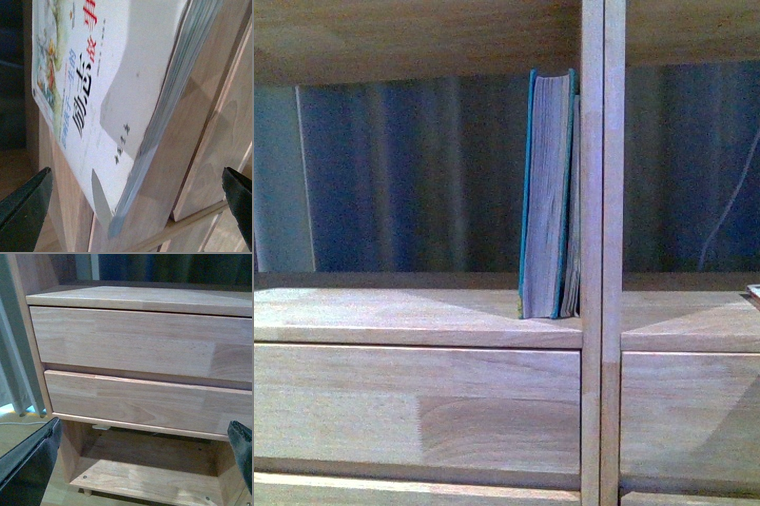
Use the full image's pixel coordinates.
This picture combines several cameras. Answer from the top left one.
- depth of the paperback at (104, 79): 0.112 m
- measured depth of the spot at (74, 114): 0.152 m
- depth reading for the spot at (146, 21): 0.081 m
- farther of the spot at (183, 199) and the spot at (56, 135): the spot at (183, 199)
